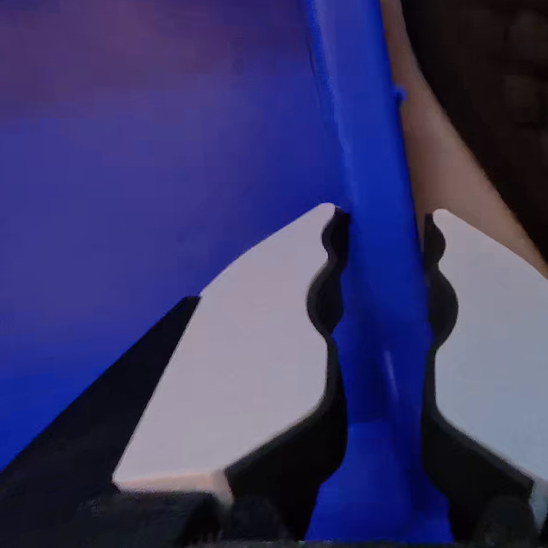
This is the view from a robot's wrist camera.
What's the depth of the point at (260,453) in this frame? It's about 7 cm away.
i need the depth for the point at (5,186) 18 cm, roughly.
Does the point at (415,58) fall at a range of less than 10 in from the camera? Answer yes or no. Yes
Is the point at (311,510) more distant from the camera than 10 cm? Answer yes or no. Yes
